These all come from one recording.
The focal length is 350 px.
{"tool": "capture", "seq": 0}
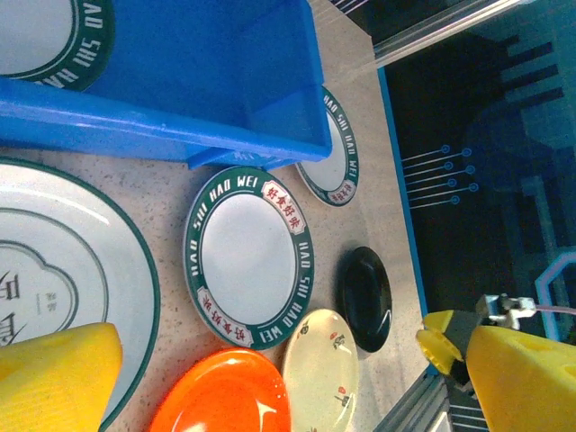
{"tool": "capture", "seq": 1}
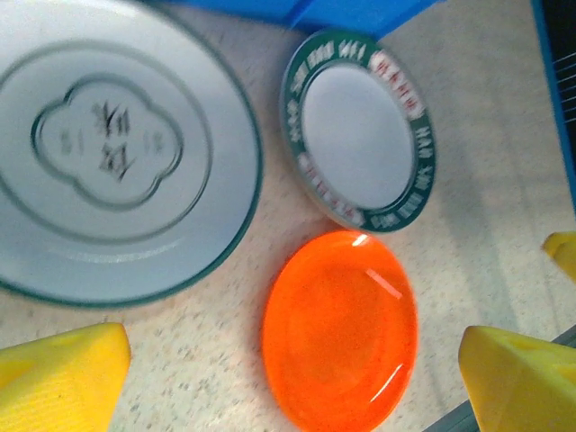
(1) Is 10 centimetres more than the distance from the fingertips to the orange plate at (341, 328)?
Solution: nope
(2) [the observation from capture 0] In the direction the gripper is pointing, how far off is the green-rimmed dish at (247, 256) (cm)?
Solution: 22.9
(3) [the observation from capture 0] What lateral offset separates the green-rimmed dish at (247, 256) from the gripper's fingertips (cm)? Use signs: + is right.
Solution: -4.6
